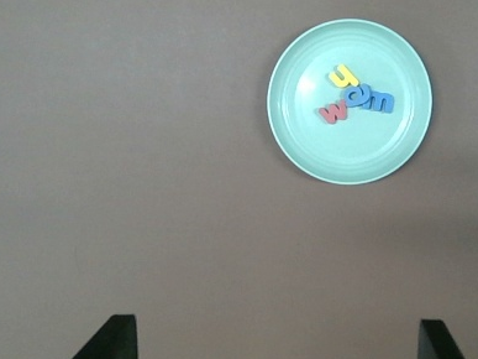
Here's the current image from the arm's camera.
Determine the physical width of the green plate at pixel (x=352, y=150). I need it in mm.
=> 200
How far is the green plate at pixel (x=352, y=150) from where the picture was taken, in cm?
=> 60.8
